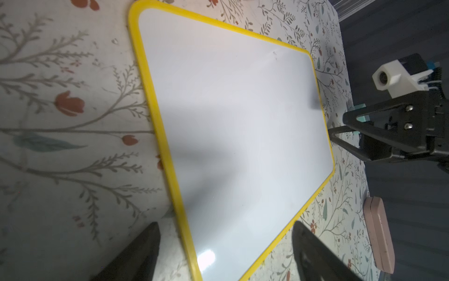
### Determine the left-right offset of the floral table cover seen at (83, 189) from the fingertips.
0.071 m to the left.

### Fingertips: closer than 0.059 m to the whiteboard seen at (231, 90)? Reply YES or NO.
NO.

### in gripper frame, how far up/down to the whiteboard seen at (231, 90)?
0.060 m up.

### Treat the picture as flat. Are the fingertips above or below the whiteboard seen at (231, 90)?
Below.

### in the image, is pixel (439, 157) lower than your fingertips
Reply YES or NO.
NO.

